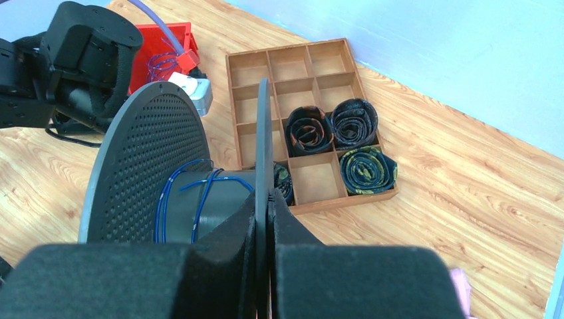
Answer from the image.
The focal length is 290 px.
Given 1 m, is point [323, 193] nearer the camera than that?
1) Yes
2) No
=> 1
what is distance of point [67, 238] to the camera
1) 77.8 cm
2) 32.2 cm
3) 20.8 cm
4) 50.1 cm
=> 4
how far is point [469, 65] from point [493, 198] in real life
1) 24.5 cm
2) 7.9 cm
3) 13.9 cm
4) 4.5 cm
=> 1
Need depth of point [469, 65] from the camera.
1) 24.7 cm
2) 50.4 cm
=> 2
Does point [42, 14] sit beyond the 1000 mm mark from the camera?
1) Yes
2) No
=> 2
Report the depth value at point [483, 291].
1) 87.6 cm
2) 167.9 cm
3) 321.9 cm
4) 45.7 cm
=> 4
